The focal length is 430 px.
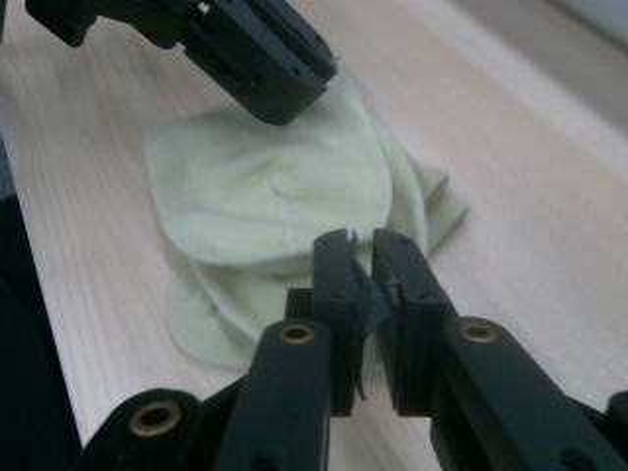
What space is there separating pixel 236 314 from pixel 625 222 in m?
0.127

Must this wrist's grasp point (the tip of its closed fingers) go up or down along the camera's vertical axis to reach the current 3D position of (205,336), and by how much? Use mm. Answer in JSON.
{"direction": "down", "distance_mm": 26}

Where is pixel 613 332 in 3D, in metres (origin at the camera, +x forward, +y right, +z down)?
(0.121, 0.087, 0.028)

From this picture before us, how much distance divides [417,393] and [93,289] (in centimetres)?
12.7

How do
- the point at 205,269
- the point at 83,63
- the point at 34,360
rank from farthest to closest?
the point at 34,360
the point at 83,63
the point at 205,269

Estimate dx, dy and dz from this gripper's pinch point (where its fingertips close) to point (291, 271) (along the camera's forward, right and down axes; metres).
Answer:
(0.019, -0.018, 0.005)

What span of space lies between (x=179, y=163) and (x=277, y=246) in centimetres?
6.5

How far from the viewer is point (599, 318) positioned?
12.3cm

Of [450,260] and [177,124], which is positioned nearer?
[450,260]

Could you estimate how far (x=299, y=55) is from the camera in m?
0.139

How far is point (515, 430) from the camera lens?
0.147 ft

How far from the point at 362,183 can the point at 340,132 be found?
0.036 metres

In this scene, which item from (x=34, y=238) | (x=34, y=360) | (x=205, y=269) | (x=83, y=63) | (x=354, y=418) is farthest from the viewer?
(x=34, y=360)

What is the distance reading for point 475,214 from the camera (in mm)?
145

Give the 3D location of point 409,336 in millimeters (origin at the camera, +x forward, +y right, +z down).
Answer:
(69, 15, 16)

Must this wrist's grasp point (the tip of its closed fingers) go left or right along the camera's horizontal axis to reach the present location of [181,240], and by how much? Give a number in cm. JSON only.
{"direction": "left", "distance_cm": 5.7}

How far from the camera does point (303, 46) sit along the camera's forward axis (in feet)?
0.448

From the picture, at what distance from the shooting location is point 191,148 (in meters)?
0.172

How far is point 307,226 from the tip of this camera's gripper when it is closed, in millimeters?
25

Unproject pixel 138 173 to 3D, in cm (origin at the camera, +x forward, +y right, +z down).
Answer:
(17.6, -7.2, -2.5)

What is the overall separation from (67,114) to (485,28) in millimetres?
193

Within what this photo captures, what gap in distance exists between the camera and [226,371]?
0.129 meters

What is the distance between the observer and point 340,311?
0.068 m

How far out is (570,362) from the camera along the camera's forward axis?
0.392 ft

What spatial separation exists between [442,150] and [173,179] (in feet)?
0.338

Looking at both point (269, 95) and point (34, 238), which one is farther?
point (34, 238)

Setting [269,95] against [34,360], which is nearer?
[269,95]
